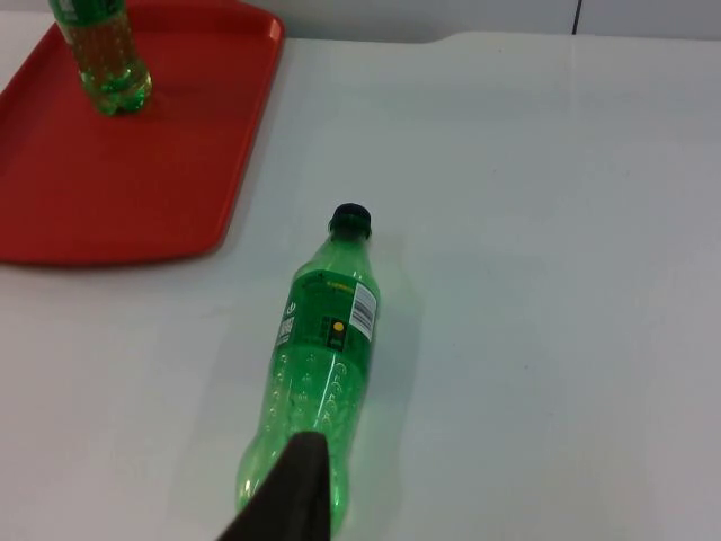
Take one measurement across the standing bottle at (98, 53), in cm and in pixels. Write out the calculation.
Actual size ≈ 5.3 cm
Edges: (75, 61), (133, 42)
Size in the image = √((133 − 75)² + (61 − 42)²) = 61 px
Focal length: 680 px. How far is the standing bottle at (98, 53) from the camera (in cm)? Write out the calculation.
Distance from the camera = focal length × actual size / size in the image = 680 × 5.3 / 61 = 59.1 cm
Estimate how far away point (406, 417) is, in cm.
43.9
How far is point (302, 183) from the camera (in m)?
0.589
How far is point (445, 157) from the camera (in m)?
0.601
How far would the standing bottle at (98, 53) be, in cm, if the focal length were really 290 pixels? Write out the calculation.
Distance from the camera = focal length × actual size / size in the image = 290 × 5.3 / 61 = 25.2 cm
